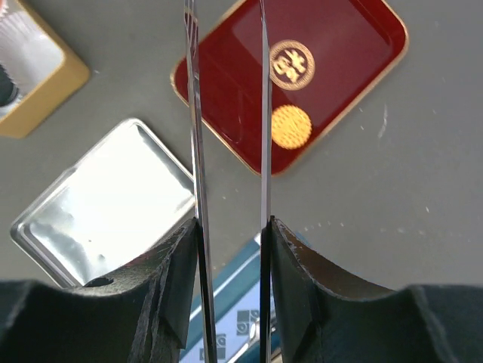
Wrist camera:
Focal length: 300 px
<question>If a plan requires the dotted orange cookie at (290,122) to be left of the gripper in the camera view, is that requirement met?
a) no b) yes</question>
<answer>a)</answer>
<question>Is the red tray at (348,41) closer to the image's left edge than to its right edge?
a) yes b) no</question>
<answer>b)</answer>
